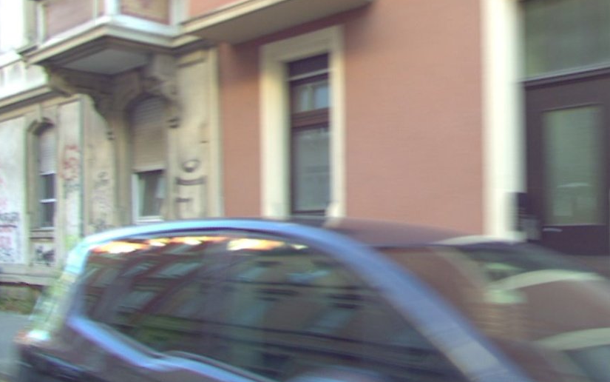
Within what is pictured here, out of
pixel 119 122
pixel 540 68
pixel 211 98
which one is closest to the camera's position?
pixel 540 68

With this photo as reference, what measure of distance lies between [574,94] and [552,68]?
1.03m

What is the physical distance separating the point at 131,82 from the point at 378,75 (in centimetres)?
496

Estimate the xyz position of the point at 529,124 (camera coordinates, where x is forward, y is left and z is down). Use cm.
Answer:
(652, -204, -60)

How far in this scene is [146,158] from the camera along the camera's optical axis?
11579 mm

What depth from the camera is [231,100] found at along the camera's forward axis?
32.2 feet

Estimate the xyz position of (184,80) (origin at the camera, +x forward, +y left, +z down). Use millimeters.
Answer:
(10545, 1590, -1460)

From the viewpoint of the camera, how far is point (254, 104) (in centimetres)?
942

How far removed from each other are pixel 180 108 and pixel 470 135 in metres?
4.97

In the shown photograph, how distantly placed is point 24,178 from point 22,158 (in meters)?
0.44

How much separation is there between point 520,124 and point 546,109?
27 cm

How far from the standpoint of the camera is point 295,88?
9.24 m

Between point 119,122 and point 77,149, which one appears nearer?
point 119,122

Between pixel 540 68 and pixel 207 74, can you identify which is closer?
pixel 540 68

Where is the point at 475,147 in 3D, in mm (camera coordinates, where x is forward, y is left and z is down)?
(6754, -1593, -396)

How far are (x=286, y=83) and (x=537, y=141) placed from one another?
12.1 ft

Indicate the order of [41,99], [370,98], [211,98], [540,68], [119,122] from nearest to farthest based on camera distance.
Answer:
[540,68], [370,98], [211,98], [119,122], [41,99]

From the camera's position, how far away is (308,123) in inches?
353

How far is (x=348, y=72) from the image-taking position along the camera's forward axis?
26.7ft

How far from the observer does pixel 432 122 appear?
715 centimetres

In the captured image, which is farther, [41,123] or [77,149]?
[41,123]

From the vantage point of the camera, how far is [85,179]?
12700mm

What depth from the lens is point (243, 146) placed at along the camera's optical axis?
959 centimetres
